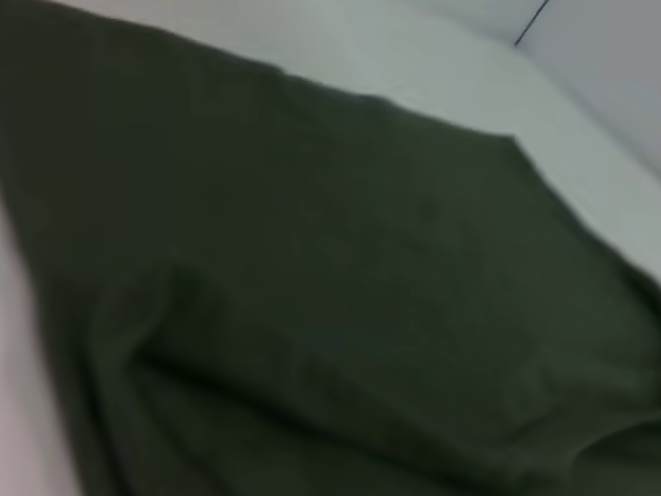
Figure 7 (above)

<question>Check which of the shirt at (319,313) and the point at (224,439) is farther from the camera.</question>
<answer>shirt at (319,313)</answer>
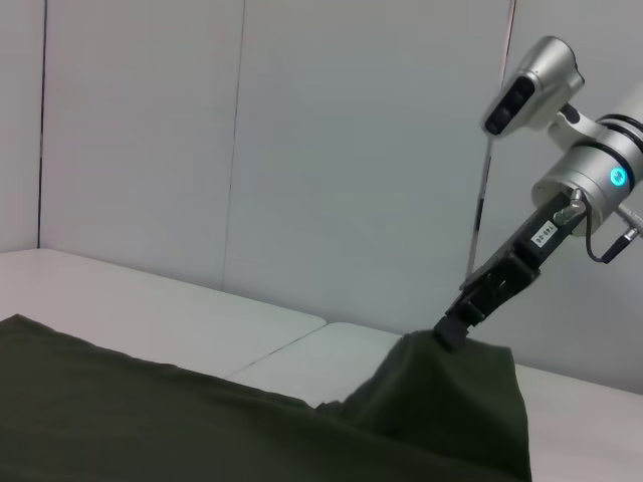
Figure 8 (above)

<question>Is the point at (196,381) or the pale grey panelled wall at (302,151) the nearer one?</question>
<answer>point at (196,381)</answer>
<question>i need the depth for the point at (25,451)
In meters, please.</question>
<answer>0.461</answer>
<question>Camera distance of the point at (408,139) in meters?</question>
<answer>0.829</answer>
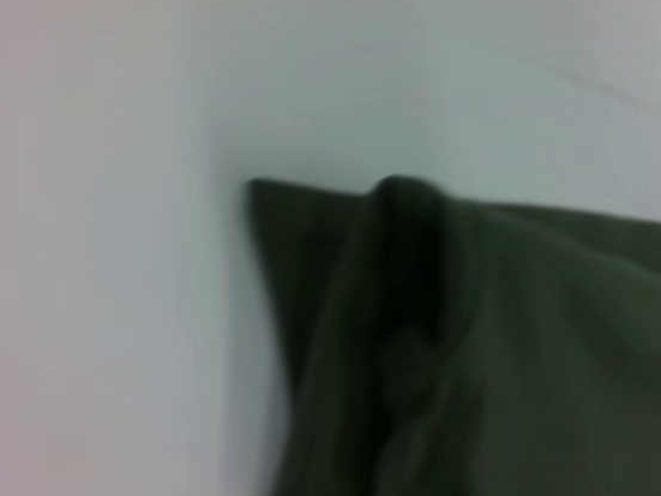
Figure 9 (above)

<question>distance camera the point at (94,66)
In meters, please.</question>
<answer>0.244</answer>
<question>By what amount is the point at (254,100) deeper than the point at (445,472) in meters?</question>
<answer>0.068</answer>
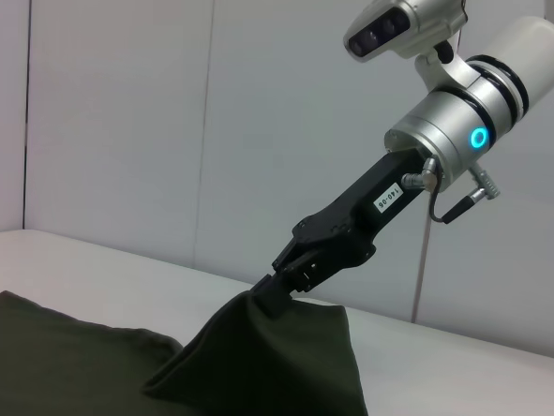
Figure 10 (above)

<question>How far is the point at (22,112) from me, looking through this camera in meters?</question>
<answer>1.077</answer>
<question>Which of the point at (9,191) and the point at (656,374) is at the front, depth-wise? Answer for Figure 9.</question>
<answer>point at (9,191)</answer>
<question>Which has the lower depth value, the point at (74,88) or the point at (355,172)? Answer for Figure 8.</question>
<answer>point at (355,172)</answer>
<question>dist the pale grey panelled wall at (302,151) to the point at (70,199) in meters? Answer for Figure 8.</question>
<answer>0.452</answer>
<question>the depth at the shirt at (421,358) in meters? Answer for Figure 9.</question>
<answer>0.216</answer>
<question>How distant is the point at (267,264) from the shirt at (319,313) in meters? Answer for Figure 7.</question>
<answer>0.036</answer>
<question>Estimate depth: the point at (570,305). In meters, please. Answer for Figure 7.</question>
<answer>0.552</answer>
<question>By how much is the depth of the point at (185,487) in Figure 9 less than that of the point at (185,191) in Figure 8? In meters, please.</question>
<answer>0.781</answer>
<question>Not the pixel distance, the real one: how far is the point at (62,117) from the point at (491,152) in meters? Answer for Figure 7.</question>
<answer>0.426</answer>
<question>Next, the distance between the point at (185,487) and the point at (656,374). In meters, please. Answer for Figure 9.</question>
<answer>0.189</answer>
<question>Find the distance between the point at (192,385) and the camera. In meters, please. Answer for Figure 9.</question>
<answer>0.216</answer>
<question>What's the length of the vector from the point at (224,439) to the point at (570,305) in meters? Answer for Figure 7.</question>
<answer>0.333</answer>
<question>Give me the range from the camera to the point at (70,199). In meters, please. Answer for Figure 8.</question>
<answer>1.077</answer>
